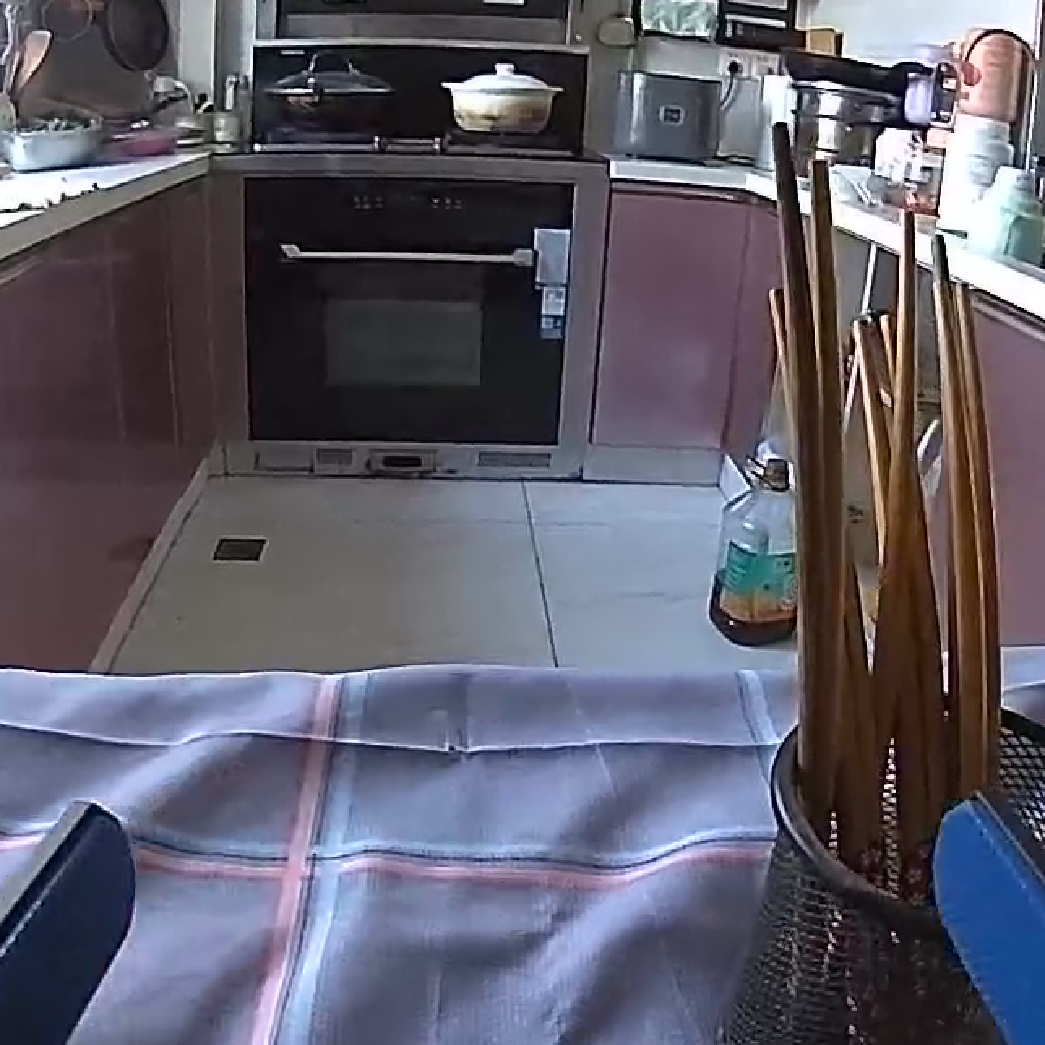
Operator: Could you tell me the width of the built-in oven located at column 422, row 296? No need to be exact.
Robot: ~3 feet.
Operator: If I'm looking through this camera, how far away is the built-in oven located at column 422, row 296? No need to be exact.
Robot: ~7 feet.
